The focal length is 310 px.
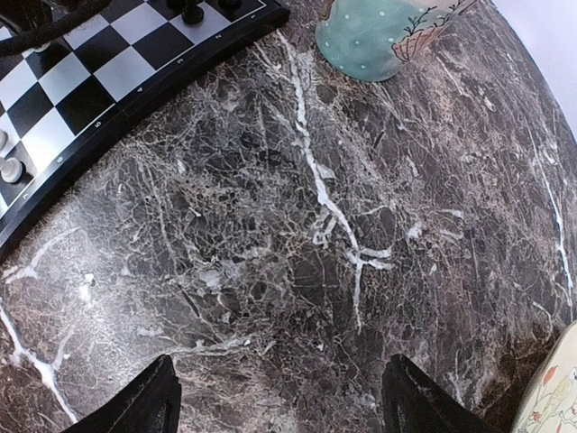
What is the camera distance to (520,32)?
29.1cm

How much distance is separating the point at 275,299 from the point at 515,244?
216 mm

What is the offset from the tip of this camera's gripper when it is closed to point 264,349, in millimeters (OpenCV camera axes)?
(-10, 26, 78)

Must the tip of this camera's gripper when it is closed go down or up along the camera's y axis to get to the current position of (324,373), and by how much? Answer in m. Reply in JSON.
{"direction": "down", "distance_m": 0.046}

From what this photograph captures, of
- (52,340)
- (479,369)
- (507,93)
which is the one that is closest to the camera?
(52,340)

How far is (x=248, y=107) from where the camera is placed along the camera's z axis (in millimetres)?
193

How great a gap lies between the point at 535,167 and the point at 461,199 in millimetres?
129

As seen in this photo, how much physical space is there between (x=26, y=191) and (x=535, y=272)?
408mm

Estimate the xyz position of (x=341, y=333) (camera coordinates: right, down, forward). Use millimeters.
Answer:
(38, 72, 181)

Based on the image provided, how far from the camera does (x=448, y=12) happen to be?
0.12 metres

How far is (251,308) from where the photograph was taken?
17.4 centimetres

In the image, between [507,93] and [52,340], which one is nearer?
[52,340]

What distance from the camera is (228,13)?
185 mm

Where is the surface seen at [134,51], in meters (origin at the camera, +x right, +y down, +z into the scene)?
(-0.096, -0.109, 0.169)

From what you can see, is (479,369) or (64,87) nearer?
(64,87)

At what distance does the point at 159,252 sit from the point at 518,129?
1.118 feet

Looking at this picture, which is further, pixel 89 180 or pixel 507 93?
pixel 507 93

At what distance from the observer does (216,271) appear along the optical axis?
174mm

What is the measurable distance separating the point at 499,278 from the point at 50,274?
331 mm

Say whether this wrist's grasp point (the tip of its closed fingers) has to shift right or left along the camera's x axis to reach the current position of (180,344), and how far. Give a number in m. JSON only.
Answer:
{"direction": "left", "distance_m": 0.058}

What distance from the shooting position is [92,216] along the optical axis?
0.17 meters

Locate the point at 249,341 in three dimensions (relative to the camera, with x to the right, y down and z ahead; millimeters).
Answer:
(-18, 73, 171)

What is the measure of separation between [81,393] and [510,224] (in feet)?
1.16

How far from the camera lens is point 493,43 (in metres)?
0.26

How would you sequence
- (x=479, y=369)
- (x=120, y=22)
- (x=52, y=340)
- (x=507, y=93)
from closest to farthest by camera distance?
1. (x=52, y=340)
2. (x=120, y=22)
3. (x=479, y=369)
4. (x=507, y=93)

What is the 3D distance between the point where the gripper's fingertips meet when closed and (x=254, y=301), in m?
0.08

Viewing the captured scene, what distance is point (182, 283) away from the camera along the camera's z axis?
169mm
